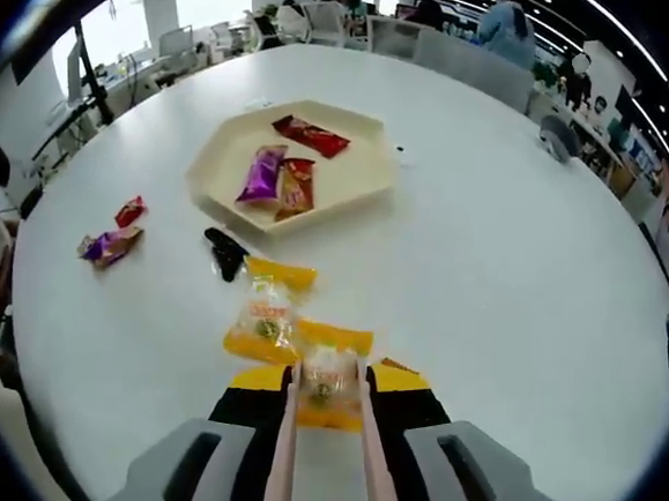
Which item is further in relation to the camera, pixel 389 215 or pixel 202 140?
pixel 202 140

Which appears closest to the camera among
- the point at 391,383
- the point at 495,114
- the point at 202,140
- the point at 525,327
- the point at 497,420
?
the point at 391,383

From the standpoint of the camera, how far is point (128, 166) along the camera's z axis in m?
0.259

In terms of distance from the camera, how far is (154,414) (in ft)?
0.361

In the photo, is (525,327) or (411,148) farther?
(411,148)

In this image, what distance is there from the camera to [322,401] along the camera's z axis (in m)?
0.123

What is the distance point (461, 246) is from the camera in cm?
20.4

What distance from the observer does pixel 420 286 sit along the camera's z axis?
0.180 meters

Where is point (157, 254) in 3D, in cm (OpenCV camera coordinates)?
(-16.2, 0.3, 18.2)

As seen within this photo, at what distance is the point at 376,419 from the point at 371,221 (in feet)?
0.563

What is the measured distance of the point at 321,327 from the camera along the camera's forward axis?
0.514 feet

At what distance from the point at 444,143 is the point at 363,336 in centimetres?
29.2

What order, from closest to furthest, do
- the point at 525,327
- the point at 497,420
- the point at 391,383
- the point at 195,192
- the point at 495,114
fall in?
the point at 391,383 < the point at 497,420 < the point at 525,327 < the point at 195,192 < the point at 495,114

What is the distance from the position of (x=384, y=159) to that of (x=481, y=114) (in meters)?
0.380

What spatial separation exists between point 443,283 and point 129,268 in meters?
0.282

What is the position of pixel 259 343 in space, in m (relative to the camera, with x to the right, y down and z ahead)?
(-0.048, 0.060, 0.145)

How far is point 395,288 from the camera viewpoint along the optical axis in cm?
17.9

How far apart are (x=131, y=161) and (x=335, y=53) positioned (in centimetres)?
68.3

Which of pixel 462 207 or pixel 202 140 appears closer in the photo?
pixel 462 207

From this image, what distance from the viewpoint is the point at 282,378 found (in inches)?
3.54

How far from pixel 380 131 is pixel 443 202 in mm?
108

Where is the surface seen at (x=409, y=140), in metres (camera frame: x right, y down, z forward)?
(0.102, -0.149, 0.296)

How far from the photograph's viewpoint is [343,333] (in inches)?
6.06
